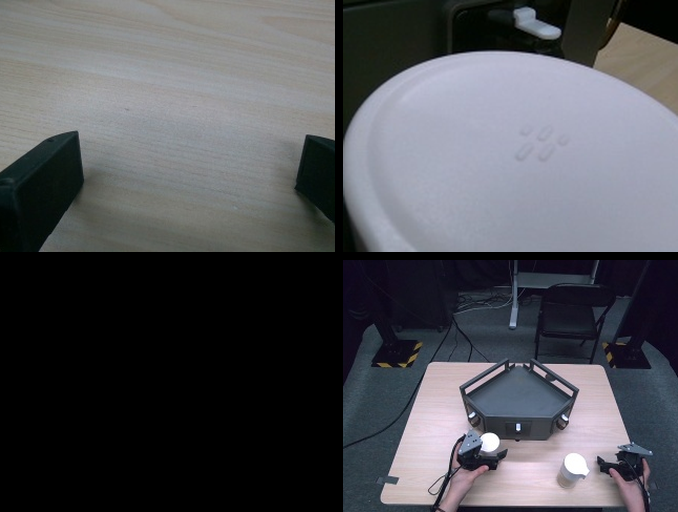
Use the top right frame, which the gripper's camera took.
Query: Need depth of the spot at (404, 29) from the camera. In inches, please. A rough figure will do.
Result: Around 6 inches
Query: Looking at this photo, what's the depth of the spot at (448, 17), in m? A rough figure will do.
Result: Around 0.17 metres
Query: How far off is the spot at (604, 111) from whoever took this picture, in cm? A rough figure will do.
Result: Around 9 centimetres
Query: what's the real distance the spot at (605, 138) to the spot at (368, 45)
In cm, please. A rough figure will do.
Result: Around 12 centimetres
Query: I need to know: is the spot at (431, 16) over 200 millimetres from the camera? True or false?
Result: False
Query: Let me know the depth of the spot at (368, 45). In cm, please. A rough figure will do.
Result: Around 15 centimetres
